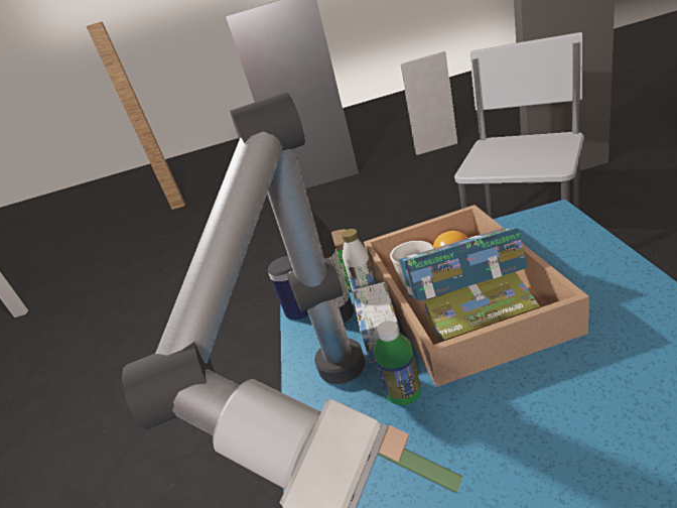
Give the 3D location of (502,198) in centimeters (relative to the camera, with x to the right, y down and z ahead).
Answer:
(90.1, -30.7, 265.7)

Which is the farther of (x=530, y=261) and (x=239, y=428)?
(x=530, y=261)

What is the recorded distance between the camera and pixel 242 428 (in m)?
0.41

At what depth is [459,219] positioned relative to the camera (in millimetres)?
1064

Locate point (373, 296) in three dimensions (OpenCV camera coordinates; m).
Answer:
(0.063, 0.078, 0.873)

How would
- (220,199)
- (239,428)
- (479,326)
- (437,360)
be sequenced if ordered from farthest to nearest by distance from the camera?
(479,326) → (437,360) → (220,199) → (239,428)

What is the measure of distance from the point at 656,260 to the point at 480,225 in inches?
51.25

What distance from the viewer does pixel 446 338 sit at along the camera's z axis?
79.0cm

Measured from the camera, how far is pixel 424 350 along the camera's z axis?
2.486ft

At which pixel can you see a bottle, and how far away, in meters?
(357, 261), 0.932 meters

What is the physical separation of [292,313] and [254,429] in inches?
22.98

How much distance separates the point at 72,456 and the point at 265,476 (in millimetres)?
1778

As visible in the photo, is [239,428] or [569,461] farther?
[569,461]

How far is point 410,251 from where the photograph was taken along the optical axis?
1.00m

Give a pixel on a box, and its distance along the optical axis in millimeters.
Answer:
(373, 313), 832 millimeters

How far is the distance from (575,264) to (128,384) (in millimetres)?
822

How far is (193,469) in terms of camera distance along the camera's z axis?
1.61 m

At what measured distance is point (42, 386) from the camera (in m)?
2.22

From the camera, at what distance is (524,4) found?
224.0 centimetres
